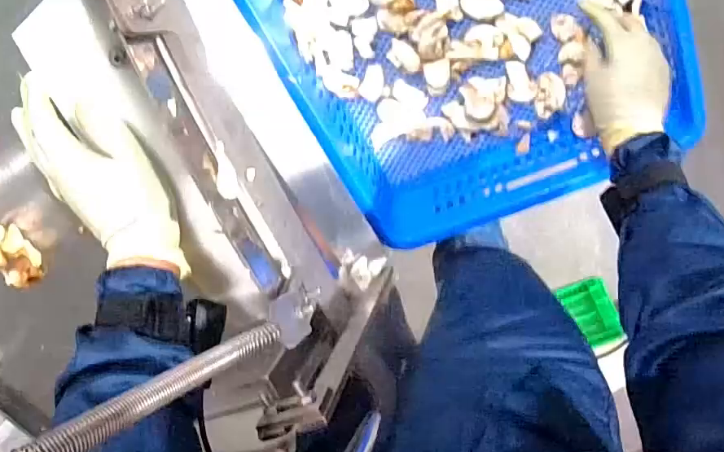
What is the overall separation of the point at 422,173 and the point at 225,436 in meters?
1.284

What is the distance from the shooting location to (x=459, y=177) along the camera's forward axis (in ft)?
2.043

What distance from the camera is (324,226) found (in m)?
0.455

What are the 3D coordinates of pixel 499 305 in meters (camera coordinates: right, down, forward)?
(0.159, 0.092, 0.563)

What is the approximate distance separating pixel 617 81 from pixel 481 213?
0.216 metres

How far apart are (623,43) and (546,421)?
13.78 inches

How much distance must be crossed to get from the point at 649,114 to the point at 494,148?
21.4 centimetres

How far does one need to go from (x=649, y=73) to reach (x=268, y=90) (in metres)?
0.354

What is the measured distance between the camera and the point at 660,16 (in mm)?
443

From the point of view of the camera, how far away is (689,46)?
0.409m

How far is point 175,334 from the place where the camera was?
33.1 cm

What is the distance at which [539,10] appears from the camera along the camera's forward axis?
1.608 ft

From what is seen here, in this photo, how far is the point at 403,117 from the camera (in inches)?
22.90

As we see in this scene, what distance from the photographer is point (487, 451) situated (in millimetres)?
323

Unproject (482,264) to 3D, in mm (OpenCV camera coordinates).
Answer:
(155, 49, 633)

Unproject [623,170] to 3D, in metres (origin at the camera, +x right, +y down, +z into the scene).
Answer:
(0.230, -0.053, 0.401)

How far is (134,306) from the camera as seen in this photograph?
303 mm
